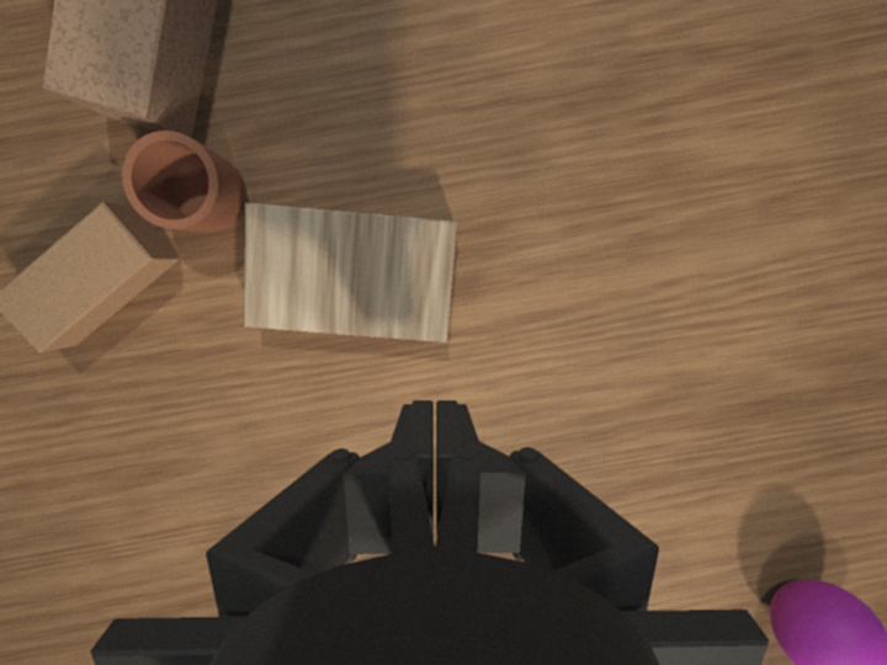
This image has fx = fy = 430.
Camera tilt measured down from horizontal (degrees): 81
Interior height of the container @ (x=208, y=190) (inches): 0.9
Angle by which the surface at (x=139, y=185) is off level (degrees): 89
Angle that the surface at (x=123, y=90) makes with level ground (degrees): 0
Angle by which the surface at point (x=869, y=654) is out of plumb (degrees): 68
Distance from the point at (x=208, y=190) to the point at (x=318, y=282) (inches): 1.9
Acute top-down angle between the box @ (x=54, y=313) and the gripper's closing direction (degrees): 38
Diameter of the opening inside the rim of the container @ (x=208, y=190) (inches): 1.0
